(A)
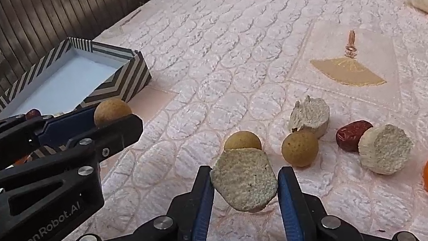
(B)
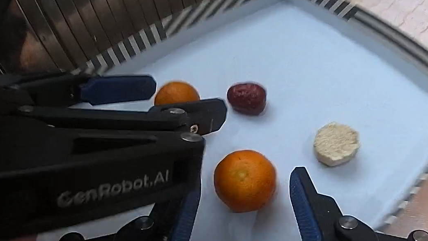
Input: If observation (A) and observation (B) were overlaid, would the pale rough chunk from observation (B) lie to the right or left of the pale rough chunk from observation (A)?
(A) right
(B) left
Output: A
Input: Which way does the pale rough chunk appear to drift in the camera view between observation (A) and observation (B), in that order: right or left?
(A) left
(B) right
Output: B
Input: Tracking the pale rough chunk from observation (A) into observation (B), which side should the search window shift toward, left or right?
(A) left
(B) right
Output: B
